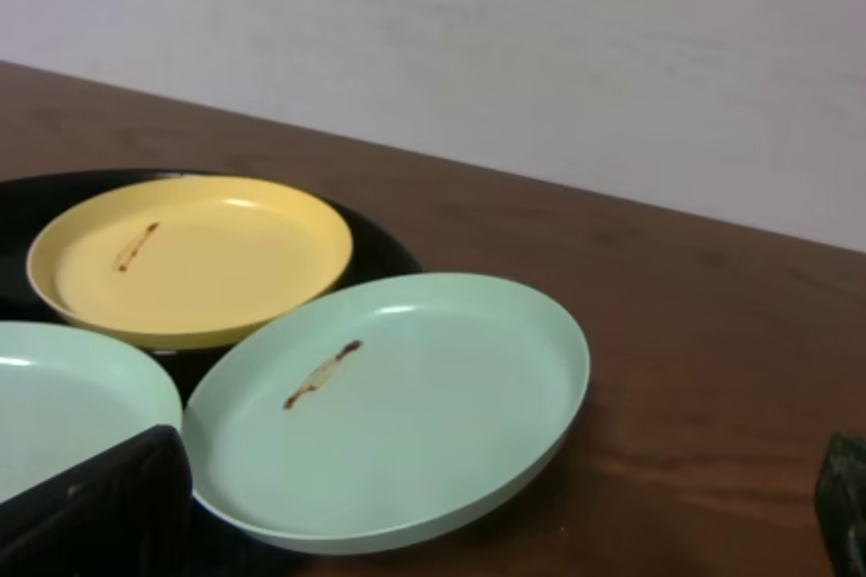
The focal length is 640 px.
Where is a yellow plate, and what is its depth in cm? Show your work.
Location: (179, 258)
Opposite edges: (28, 262), (346, 262)
Size in the image = 346 - 28 = 318 px
True size ~ 18.3 cm
Distance = focal length * true size / size in the image = 640 * 18.3 / 318 = 36.8 cm
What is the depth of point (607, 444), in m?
0.336
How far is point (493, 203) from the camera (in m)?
0.558
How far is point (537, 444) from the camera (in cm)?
28.6
